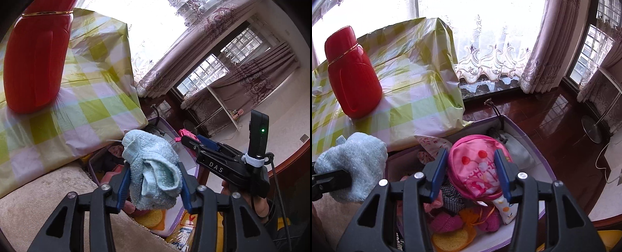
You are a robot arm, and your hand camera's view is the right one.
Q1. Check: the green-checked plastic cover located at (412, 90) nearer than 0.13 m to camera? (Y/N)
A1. N.

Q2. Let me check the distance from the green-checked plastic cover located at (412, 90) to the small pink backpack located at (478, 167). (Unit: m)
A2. Approximately 0.28 m.

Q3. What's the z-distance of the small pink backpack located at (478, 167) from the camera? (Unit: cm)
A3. The depth is 11 cm.

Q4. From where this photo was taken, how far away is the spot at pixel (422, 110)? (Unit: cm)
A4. Its depth is about 26 cm.

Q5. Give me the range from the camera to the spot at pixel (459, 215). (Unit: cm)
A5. 23 cm, roughly.

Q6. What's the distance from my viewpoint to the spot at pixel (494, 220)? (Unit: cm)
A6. I'd estimate 21 cm.

